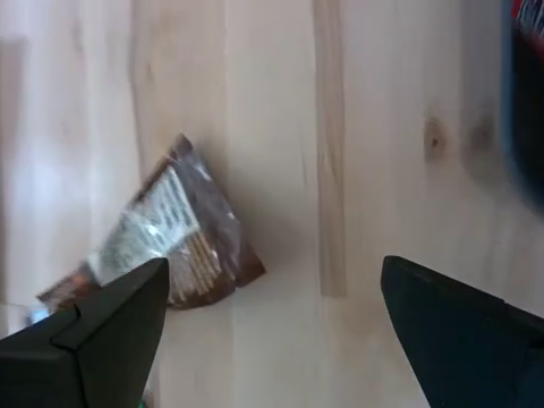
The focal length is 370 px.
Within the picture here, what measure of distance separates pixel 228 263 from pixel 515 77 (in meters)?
0.14

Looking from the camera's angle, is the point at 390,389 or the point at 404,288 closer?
the point at 404,288

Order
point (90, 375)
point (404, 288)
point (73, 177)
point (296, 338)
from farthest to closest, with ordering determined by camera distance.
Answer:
point (73, 177) → point (296, 338) → point (404, 288) → point (90, 375)

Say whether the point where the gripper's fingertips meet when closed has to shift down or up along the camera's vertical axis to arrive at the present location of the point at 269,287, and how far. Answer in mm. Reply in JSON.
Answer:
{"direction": "down", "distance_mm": 20}

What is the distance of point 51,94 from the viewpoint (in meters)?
0.22

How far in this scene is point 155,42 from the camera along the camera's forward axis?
0.20 metres

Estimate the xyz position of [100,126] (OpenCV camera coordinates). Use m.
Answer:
(-0.100, -0.045, 0.206)

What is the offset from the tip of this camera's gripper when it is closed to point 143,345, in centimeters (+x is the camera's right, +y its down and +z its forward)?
(-3.2, 1.3, -2.5)

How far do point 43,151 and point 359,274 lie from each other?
0.20 m

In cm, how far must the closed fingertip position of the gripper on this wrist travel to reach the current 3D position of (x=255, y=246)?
7.0

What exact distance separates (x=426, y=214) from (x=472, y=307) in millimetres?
87

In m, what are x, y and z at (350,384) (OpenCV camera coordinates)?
(0.035, 0.081, 0.166)

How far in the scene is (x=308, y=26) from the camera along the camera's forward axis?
0.562 ft

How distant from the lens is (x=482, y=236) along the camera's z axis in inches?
5.96

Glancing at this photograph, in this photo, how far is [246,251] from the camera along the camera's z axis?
15.9cm

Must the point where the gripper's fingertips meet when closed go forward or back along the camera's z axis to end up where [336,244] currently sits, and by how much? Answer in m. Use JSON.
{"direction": "forward", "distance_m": 0.058}

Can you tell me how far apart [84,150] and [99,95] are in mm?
33

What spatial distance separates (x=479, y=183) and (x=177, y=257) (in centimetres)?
13.1

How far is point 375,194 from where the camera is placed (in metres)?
0.16

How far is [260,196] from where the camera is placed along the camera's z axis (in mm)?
178

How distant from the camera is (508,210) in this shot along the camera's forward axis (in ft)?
0.49

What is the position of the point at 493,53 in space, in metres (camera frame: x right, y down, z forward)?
(0.086, -0.059, 0.150)

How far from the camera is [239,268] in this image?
15.8 centimetres

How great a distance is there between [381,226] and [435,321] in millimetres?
81

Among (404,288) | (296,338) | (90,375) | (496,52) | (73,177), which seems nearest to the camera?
(90,375)

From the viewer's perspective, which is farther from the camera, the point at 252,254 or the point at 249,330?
the point at 249,330

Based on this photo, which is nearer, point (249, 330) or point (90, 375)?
point (90, 375)
